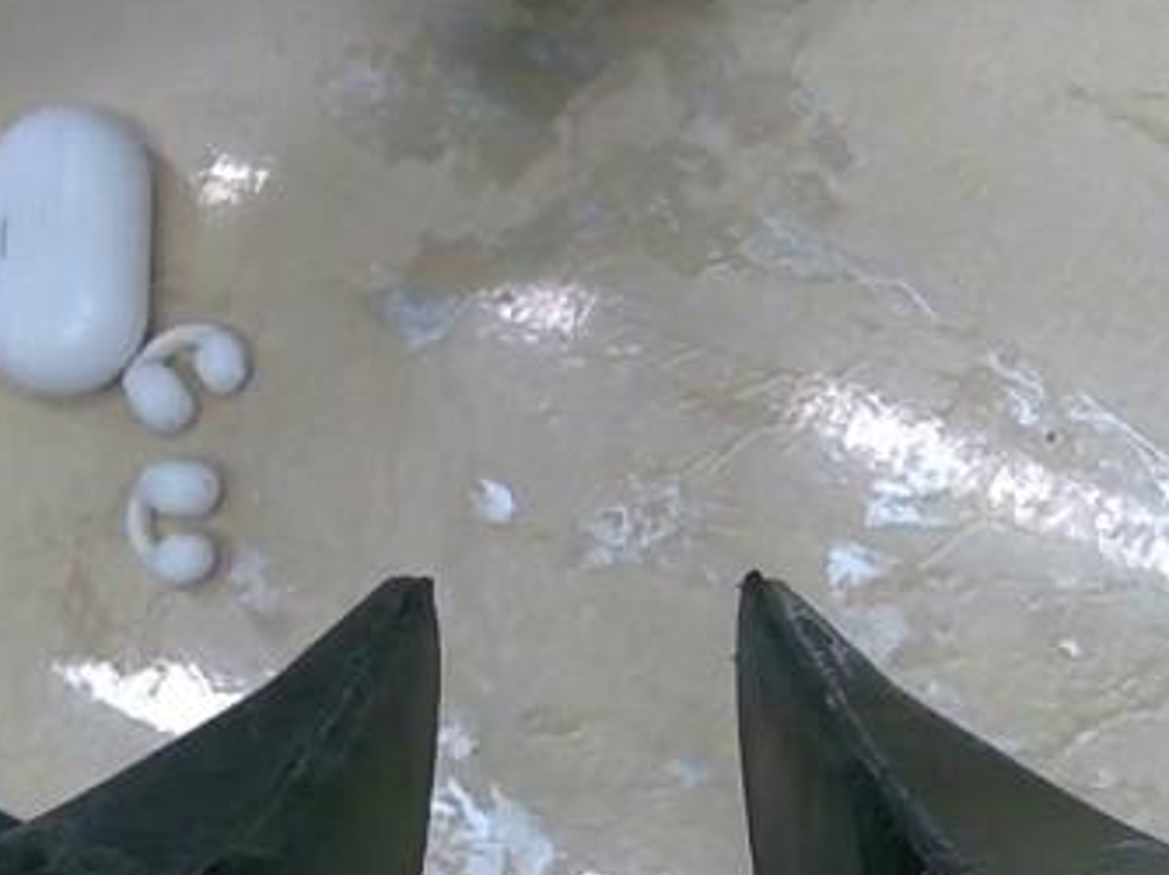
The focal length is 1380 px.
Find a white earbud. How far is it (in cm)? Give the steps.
Position in the image: (159, 397)
Edge pixels: (135, 407), (235, 336)
Size in the image = √((235 - 135)² + (407 - 336)²) = 123 px
Actual size ≈ 2.7 cm
Distance from the camera = focal length · actual size / size in the image = 1380 · 2.7 / 123 = 30.3 cm
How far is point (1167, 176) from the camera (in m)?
0.287
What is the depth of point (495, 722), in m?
0.294
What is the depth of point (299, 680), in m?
0.110
